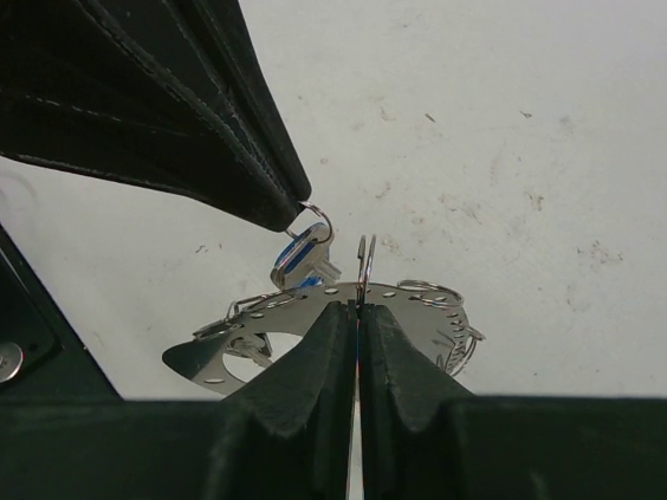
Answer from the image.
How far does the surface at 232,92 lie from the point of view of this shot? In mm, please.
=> Close to 122 millimetres.
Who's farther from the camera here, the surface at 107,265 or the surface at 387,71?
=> Farther: the surface at 387,71
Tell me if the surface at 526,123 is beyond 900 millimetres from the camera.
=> No
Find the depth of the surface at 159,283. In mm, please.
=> 407 millimetres.
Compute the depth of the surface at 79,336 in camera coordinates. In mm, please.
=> Estimated at 390 millimetres.
